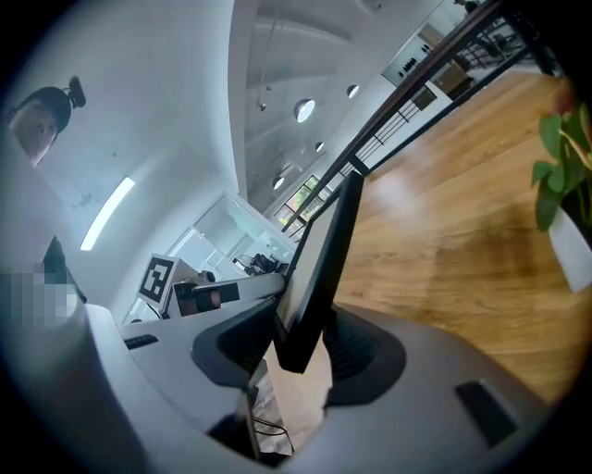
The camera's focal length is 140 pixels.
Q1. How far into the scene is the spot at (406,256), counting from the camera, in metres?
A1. Looks like 0.204 metres.

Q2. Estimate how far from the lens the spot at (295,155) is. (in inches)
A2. It's 205.5 inches away.

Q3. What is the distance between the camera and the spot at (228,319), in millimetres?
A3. Estimated at 67 millimetres.

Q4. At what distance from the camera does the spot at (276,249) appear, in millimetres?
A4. Roughly 3379 millimetres.

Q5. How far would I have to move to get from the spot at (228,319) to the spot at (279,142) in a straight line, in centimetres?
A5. They're about 545.4 centimetres apart.

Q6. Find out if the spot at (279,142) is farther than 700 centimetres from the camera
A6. no

